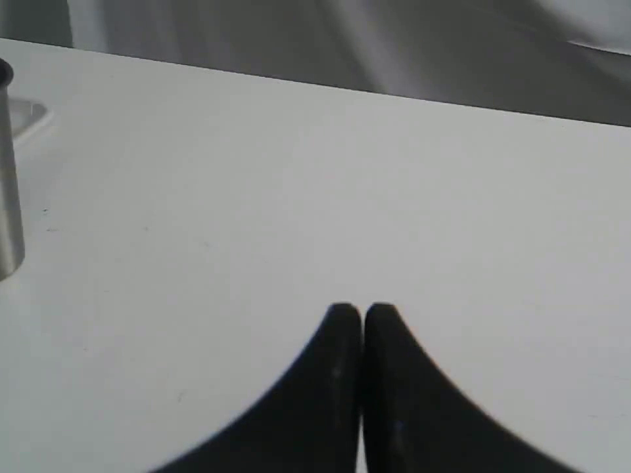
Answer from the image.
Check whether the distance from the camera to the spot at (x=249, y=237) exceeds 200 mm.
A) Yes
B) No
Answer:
A)
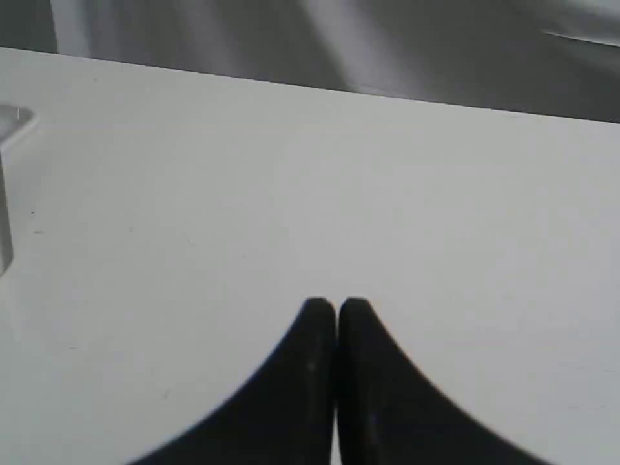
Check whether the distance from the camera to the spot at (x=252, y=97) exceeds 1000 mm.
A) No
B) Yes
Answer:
A)
